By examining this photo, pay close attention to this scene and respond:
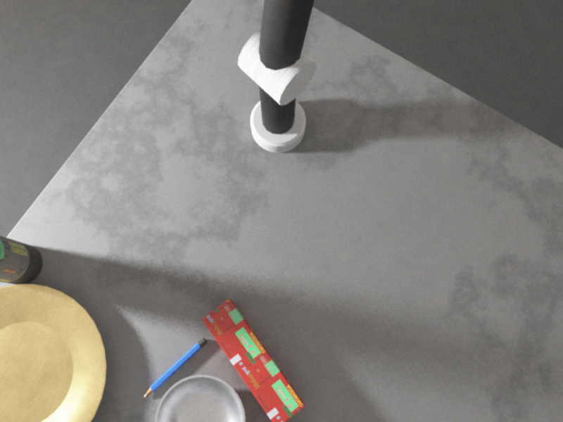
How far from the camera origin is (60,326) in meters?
0.714

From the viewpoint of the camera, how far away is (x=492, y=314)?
726 millimetres

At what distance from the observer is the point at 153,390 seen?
0.694 meters

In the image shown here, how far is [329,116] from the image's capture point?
795 mm

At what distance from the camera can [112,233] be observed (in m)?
0.752

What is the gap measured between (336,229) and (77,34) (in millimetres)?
1193

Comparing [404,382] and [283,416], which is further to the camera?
[404,382]

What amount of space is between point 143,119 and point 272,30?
35.3cm

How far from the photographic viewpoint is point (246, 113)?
2.610 ft

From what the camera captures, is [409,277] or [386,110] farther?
[386,110]

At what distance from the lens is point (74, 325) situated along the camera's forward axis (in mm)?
709

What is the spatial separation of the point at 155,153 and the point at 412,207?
40.5cm

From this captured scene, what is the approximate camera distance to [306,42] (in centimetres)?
82.4

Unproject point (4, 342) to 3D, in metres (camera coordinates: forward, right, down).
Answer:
(0.712, -0.395, 0.188)

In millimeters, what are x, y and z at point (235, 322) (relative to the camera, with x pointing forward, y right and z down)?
(687, -63, 154)

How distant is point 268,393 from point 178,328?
0.161 metres

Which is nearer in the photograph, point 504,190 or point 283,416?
point 283,416

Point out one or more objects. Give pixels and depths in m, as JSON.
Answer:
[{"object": "box", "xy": [253, 362], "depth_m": 0.676}]
